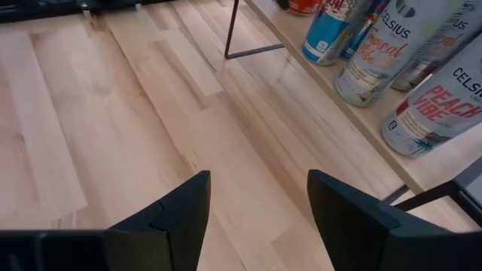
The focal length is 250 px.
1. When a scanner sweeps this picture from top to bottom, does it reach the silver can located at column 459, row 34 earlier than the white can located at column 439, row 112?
yes
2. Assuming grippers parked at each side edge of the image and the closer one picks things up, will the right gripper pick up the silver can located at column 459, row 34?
yes
